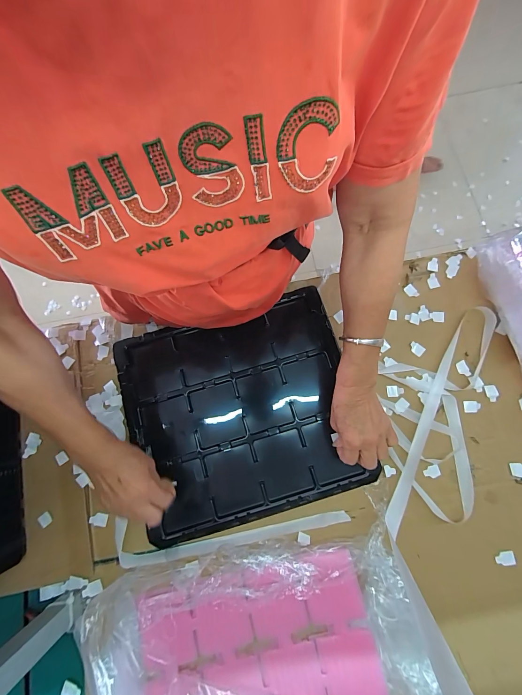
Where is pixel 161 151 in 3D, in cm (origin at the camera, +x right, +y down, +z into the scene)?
(-5.8, -11.4, 17.3)

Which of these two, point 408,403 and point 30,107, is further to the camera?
point 408,403

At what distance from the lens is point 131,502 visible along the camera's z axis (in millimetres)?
389

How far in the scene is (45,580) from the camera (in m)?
0.46

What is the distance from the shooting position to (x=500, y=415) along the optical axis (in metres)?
0.49

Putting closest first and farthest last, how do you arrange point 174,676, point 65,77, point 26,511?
point 65,77 < point 174,676 < point 26,511

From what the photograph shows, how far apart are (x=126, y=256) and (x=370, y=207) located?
23.9 centimetres

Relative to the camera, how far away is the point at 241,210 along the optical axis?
213 mm

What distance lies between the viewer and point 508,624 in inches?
17.27

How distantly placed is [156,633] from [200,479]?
0.21 m

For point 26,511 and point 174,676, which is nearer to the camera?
point 174,676

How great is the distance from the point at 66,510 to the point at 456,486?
2.006 feet

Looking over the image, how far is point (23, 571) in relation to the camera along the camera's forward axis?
1.513ft

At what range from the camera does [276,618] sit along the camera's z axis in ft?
1.41

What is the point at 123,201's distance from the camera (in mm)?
186

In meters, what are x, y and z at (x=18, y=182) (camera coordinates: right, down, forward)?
(-0.127, -0.087, 0.157)

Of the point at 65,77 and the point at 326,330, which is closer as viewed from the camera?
the point at 65,77

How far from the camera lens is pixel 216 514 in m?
0.46

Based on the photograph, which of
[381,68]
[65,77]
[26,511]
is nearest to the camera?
[65,77]

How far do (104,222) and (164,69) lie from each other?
0.09 metres

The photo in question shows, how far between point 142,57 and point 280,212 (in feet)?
0.37

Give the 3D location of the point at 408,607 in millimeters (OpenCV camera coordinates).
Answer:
(205, 361, 416)

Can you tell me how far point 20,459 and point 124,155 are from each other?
0.52 m
